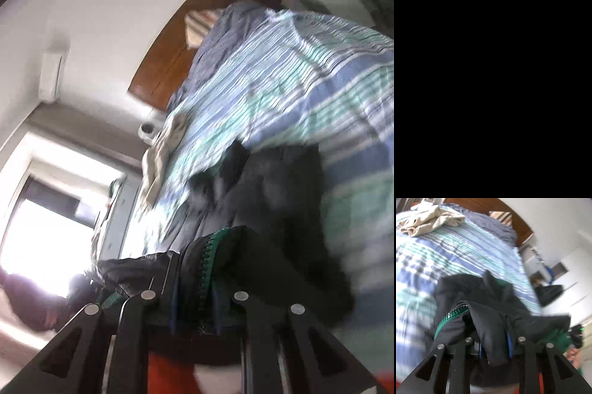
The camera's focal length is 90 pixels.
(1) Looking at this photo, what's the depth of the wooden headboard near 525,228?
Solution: 141.5 centimetres
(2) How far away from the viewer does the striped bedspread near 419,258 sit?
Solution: 22.9 centimetres
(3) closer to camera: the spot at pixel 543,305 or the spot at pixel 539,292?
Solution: the spot at pixel 539,292
